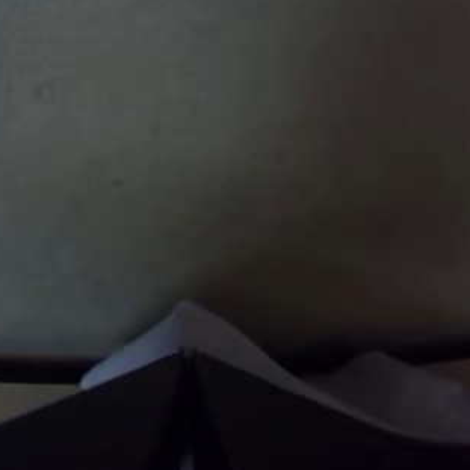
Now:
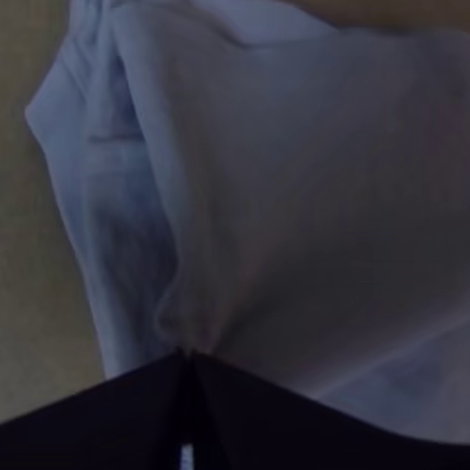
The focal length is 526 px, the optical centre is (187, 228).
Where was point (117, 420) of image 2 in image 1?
on the gripper
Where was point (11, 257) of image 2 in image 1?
out of view
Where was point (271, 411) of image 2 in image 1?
on the gripper
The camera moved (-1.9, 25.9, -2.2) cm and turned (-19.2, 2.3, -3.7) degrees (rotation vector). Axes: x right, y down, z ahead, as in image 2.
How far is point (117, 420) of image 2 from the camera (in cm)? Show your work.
Same point in image 1: it moves with the camera, so can't triangulate
Depth by eye ≈ 6.4 cm
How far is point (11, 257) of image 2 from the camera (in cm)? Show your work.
Same point in image 1: out of view, so can't triangulate
Depth by eye ≈ 15.7 cm
